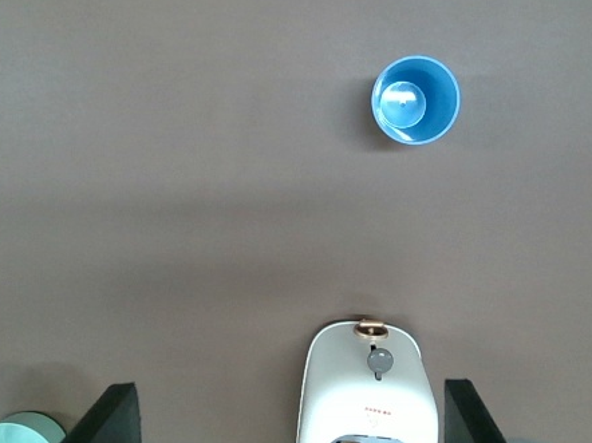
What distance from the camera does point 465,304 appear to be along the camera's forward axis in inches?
24.29

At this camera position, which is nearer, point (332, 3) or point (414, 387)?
point (414, 387)

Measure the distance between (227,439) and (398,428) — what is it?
0.290 metres

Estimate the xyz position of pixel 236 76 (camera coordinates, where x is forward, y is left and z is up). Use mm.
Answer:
(590, 68, 165)

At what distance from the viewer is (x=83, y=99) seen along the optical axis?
0.611 metres

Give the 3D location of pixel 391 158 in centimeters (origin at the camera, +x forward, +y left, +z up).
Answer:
(59.2, -11.1, 7.3)

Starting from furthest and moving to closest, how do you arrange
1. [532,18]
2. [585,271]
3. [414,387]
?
[585,271], [532,18], [414,387]

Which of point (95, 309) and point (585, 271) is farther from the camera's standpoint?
point (95, 309)

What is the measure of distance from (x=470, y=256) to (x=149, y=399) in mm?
441

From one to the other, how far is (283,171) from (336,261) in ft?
0.408

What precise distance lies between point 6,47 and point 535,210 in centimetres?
64.2

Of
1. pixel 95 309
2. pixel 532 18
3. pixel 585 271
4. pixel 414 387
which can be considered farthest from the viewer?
pixel 95 309

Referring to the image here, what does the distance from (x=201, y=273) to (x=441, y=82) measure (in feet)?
1.164

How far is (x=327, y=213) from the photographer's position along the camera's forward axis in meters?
0.611

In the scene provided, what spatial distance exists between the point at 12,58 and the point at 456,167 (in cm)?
52.9

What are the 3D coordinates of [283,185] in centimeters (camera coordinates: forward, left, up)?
(60.9, 1.4, 4.3)

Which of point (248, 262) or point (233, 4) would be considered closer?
point (233, 4)

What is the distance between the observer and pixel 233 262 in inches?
24.91

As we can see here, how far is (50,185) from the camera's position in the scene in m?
0.635

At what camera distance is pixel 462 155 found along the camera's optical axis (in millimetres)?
584

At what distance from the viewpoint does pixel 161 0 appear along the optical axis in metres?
0.581

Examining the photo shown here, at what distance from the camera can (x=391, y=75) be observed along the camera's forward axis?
52.6 cm

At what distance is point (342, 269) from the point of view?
2.041 feet
